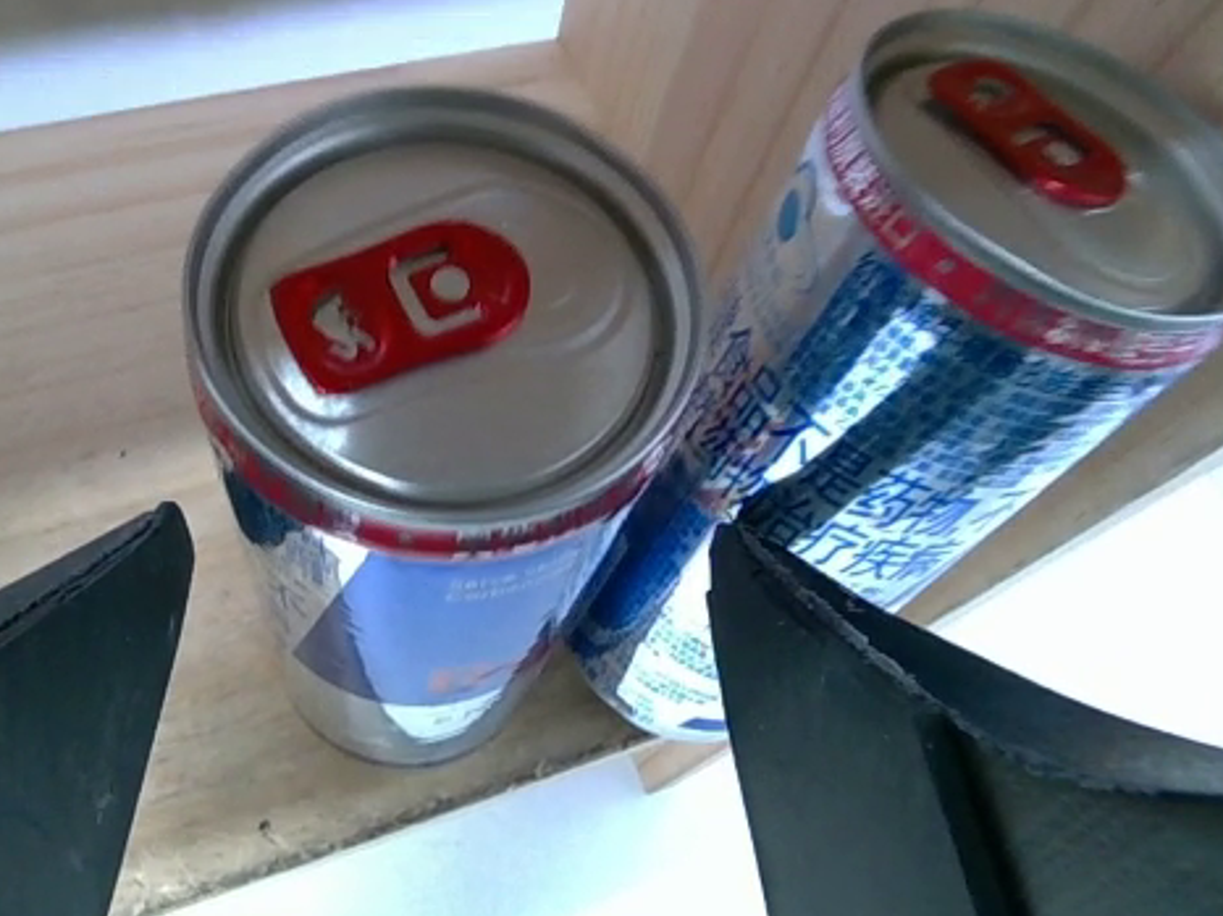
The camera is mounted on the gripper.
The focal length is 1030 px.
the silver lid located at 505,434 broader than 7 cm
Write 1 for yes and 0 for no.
0

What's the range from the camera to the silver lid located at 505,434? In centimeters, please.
Close to 9.7 cm.

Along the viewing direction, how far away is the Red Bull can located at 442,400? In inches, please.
I'd estimate 3.8 in.

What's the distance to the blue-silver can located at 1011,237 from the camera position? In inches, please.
Around 4.1 in.

